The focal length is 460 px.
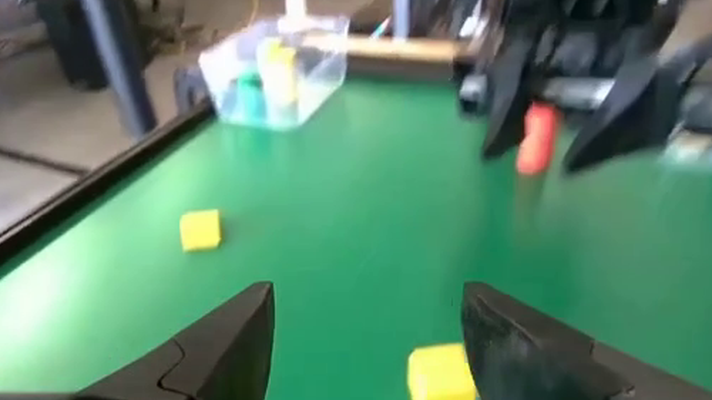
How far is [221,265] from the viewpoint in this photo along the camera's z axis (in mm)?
381

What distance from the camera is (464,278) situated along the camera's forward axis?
0.358 meters

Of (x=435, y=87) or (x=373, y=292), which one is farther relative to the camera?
(x=435, y=87)

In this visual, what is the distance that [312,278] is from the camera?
36.4 centimetres

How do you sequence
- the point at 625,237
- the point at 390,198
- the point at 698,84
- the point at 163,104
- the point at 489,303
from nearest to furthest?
the point at 489,303
the point at 698,84
the point at 625,237
the point at 390,198
the point at 163,104

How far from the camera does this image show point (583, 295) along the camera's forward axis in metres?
0.339

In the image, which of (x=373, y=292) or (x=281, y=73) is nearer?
(x=373, y=292)

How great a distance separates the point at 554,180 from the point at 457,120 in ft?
0.506

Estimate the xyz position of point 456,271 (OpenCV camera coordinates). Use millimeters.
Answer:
(78, 56, 364)

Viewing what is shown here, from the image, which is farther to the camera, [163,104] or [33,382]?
[163,104]

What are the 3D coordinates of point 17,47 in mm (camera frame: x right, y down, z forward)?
(-2474, -1116, 3274)

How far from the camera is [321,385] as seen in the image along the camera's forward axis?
285mm

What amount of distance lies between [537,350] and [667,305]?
1.046 ft

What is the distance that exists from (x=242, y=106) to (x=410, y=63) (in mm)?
273

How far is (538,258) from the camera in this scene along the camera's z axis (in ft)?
1.223

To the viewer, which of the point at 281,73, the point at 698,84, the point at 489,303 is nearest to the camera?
the point at 489,303

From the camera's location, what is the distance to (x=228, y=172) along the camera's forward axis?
1.653 ft

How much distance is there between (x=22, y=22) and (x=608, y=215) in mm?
3692

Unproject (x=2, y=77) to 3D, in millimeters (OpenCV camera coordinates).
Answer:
(-2524, -876, 3175)

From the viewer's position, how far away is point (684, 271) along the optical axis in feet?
1.164

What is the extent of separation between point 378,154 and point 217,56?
0.802ft

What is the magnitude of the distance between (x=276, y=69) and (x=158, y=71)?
10.209 ft

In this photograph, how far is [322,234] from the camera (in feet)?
1.345
